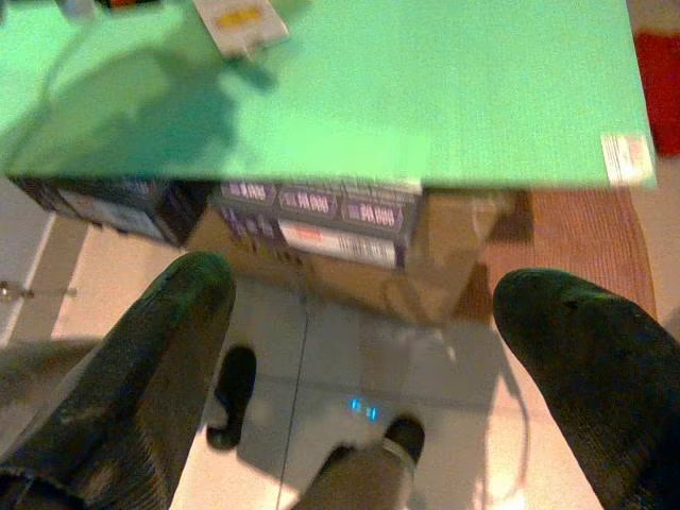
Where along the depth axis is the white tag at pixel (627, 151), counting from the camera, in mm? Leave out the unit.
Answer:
238
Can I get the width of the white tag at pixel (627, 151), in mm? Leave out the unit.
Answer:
23
